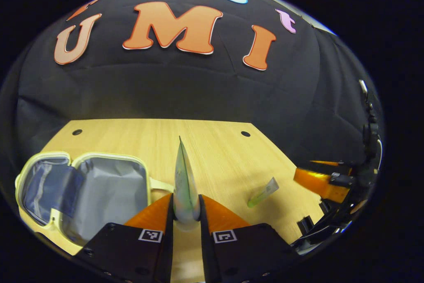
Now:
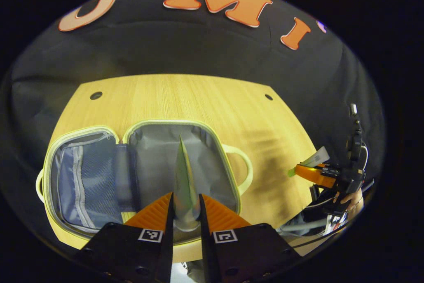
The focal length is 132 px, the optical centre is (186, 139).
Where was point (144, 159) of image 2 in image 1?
[90, 185]
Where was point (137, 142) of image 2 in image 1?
[88, 170]
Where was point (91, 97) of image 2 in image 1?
[73, 133]
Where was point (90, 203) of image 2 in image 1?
[42, 202]
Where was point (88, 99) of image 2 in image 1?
[71, 134]
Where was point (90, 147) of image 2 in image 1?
[56, 167]
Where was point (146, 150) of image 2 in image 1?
[94, 179]
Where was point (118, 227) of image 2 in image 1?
on the gripper
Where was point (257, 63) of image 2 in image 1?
[226, 98]
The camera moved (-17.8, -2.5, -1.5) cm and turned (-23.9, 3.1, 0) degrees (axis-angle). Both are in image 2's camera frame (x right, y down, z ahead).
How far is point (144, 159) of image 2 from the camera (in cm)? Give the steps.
Same point in image 1: (90, 185)
Lens distortion: too large to triangulate
Depth: about 28.6 cm
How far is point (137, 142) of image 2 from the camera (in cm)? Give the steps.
Same point in image 1: (88, 170)
Lens distortion: too large to triangulate
Depth: about 30.0 cm
